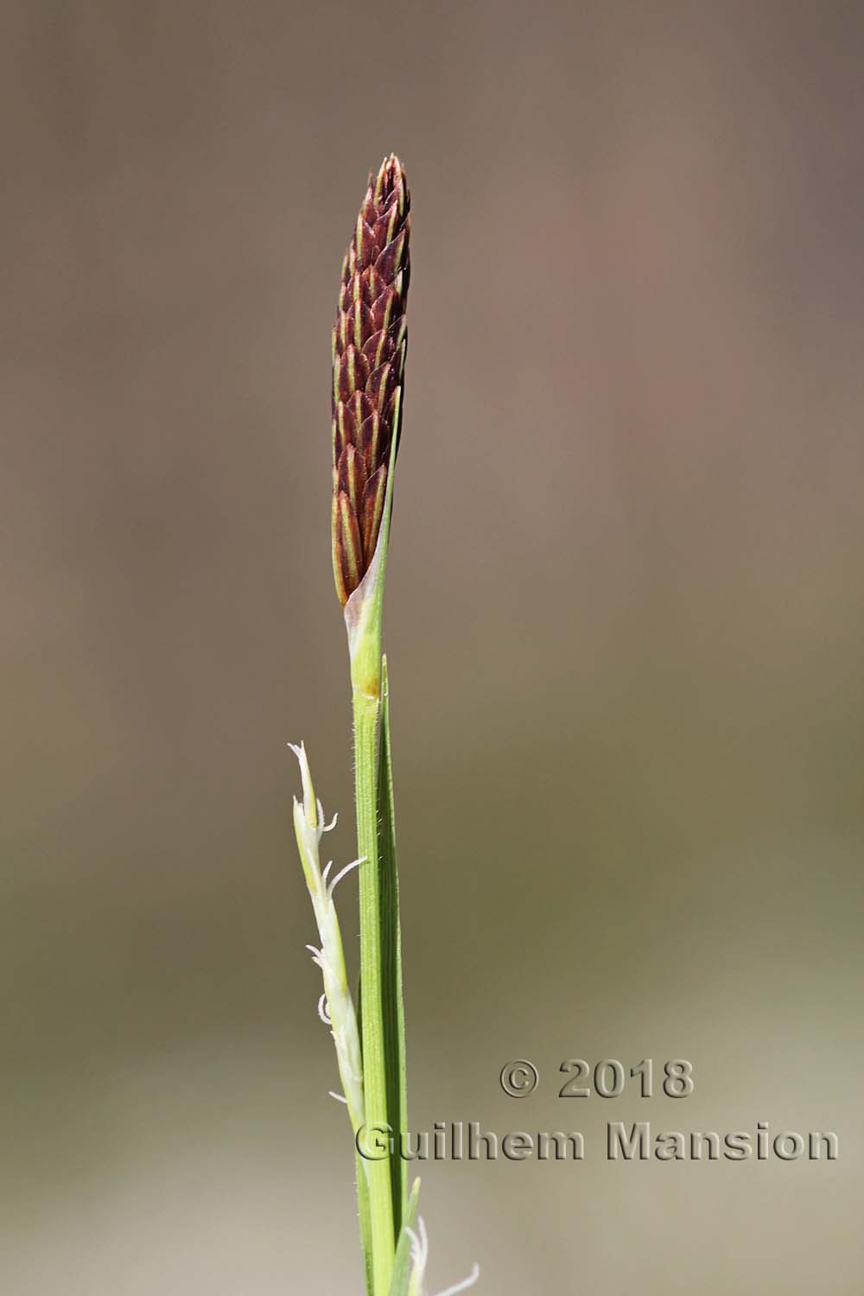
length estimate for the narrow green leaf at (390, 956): 26 millimeters
